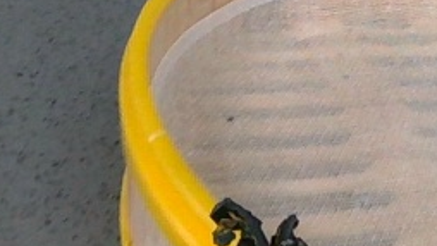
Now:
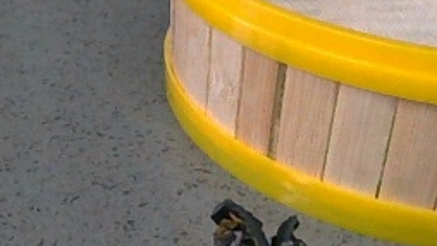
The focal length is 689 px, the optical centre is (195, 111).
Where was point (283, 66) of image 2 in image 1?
out of view
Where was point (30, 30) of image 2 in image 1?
out of view
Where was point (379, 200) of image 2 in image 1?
out of view
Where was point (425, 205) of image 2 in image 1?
out of view
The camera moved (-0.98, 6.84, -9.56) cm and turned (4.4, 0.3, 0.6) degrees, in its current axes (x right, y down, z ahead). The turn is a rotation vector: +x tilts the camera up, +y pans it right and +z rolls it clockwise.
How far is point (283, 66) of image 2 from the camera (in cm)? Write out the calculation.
In image 1: out of view, so can't triangulate
Depth ≈ 21.1 cm
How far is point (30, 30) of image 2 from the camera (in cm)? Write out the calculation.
In image 1: out of view, so can't triangulate
Depth ≈ 34.5 cm
